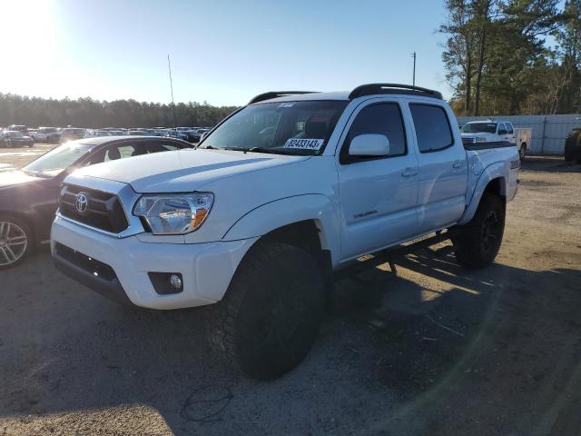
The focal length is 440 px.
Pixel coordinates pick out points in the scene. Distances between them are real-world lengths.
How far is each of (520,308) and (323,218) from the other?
2509 mm

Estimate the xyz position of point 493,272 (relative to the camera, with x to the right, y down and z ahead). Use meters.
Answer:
(2.50, 0.68, 5.43)

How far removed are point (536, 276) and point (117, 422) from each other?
4.80 metres

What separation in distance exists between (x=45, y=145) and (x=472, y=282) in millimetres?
49122

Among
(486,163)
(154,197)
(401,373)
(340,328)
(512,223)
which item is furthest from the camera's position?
(512,223)

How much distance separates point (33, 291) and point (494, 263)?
18.2 feet

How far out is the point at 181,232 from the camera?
8.48 ft

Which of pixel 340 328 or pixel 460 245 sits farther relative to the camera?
pixel 460 245

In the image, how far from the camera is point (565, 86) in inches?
1511

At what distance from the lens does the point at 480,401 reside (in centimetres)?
287

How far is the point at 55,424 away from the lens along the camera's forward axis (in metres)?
2.65

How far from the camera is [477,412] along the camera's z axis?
2.76 m

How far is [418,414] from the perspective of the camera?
9.03ft

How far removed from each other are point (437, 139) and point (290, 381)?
2871 mm

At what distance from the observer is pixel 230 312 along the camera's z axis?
275cm

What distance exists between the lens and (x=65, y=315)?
412 cm

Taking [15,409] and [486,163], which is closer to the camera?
[15,409]

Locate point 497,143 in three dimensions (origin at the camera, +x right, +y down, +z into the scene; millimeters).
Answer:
(2713, -968, 5750)

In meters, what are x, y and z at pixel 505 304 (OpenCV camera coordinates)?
(2.17, 0.88, 4.44)

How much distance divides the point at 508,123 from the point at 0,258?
22.2 metres

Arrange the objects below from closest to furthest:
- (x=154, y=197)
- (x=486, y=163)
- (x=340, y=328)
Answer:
(x=154, y=197) → (x=340, y=328) → (x=486, y=163)

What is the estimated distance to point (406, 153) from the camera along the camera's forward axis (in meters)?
4.03

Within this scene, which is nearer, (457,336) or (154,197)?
(154,197)
